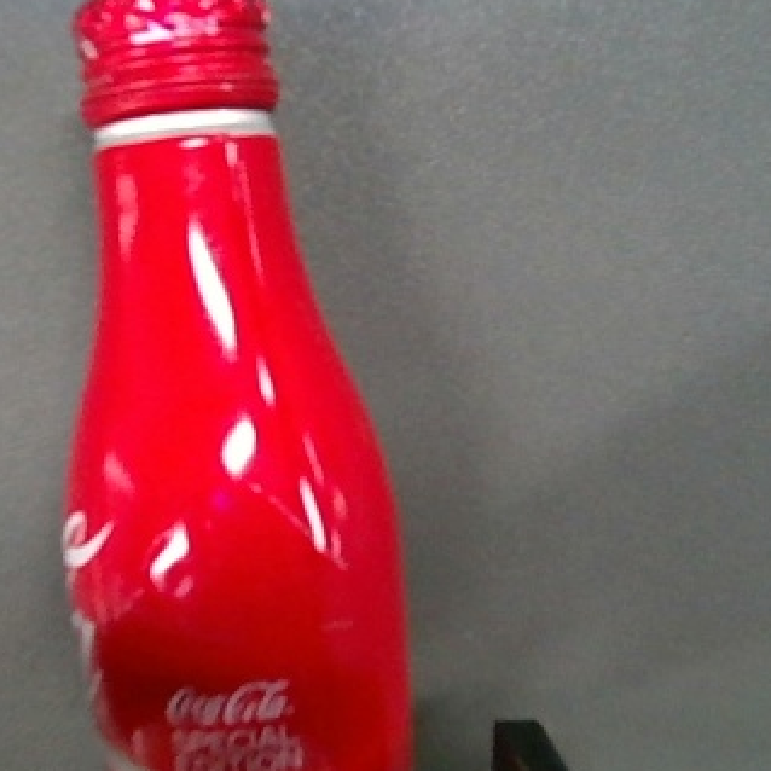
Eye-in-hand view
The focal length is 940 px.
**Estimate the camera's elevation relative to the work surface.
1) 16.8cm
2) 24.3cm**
1

